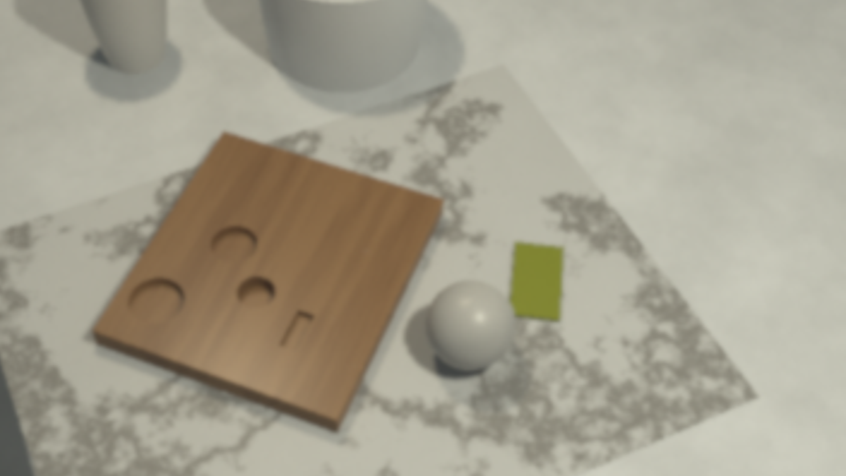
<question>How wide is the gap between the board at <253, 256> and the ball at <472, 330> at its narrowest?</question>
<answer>27 mm.</answer>
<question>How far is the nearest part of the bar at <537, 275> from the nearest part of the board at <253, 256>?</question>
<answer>55 mm.</answer>
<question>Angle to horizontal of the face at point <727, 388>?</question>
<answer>0°.</answer>
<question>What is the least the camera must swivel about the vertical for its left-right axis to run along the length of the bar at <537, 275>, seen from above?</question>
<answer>84°.</answer>
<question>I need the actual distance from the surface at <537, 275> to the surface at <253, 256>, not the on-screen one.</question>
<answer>193 mm.</answer>
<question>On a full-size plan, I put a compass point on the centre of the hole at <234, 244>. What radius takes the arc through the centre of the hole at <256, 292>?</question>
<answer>44 mm.</answer>
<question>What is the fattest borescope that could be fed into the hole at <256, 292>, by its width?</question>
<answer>26 mm.</answer>
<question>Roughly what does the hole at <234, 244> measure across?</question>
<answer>32 mm.</answer>
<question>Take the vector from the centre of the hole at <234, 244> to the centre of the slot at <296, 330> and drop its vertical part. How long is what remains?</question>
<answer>83 mm.</answer>
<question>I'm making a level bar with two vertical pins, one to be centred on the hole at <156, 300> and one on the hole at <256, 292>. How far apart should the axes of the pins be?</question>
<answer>66 mm.</answer>
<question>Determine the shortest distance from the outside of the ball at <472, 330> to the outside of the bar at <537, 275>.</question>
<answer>18 mm.</answer>
